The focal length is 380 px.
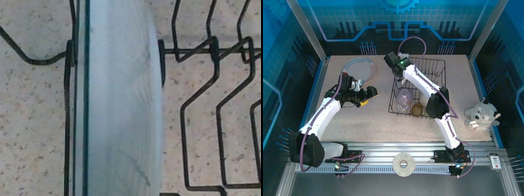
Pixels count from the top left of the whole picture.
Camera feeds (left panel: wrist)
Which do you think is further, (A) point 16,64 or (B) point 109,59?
(A) point 16,64

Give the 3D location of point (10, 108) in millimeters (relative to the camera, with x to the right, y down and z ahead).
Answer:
(-84, 7, 264)

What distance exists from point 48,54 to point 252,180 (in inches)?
6.97

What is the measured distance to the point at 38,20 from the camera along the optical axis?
0.937 ft

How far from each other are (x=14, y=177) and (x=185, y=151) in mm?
121

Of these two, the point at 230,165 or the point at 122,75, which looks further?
the point at 230,165

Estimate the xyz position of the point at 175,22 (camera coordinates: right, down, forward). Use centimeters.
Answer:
(3.6, -6.0, 29.8)

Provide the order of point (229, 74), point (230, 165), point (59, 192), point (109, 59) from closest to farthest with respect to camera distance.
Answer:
point (109, 59) < point (59, 192) < point (230, 165) < point (229, 74)

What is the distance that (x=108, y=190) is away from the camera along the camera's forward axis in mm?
72

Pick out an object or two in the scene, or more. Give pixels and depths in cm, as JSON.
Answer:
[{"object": "white green-rimmed plate", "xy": [113, 110], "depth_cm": 7.4}]

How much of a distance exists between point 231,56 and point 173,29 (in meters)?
0.052

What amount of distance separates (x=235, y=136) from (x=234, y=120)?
0.013m

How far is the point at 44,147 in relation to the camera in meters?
0.259

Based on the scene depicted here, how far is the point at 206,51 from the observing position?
11.53 inches

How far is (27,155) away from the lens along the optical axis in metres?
0.256

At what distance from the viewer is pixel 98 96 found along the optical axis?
0.233 feet

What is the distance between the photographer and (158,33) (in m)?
0.296

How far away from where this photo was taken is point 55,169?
256 millimetres
